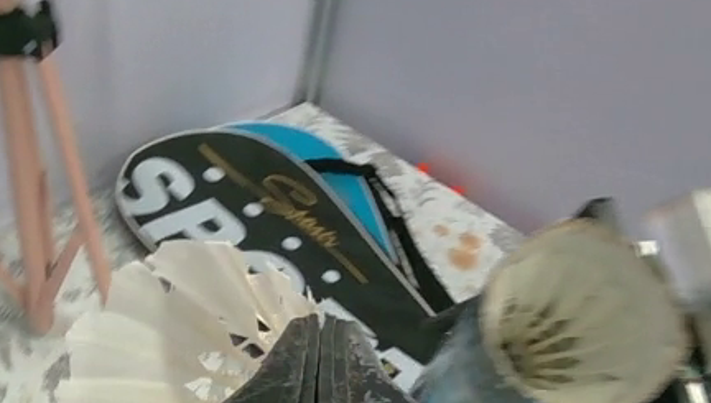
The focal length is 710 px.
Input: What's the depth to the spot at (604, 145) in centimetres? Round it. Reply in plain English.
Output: The camera is 86 cm from the spot at (604, 145).
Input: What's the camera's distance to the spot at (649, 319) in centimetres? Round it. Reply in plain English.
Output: It's 23 cm away.
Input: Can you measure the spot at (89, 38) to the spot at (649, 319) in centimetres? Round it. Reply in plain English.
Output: Around 67 cm.
